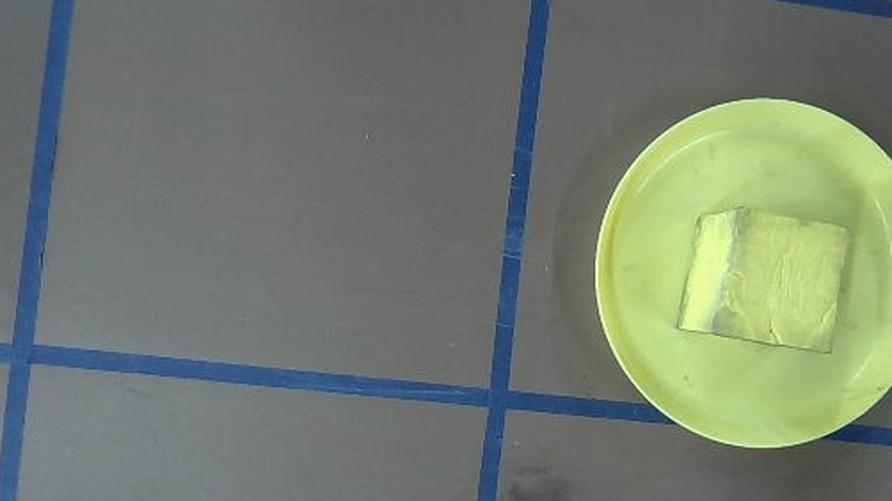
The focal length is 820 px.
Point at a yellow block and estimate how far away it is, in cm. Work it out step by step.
Location: (763, 281)
Opposite edges: (689, 265), (840, 291)
Apparent size = sqrt((840 - 689)^2 + (291 - 265)^2) = 153 px
True size ≈ 7.6 cm
Depth = focal length * true size / apparent size = 820 * 7.6 / 153 = 40.7 cm
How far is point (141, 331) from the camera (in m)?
0.420
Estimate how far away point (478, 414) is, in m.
0.438
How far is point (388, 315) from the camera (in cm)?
43.3
